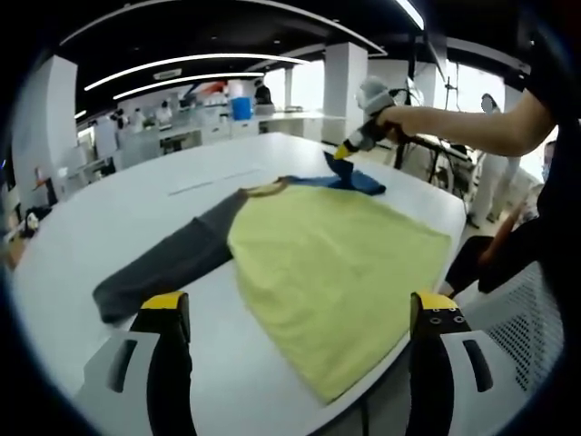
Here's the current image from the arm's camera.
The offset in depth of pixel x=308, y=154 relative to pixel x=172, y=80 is -3.397 m.
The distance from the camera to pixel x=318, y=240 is 0.307 m.
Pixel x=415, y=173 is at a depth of 2.122 m.
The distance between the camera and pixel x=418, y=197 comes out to 0.464 m.
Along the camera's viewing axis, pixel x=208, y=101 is 4.855 m out.
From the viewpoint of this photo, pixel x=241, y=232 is 0.313 m away.
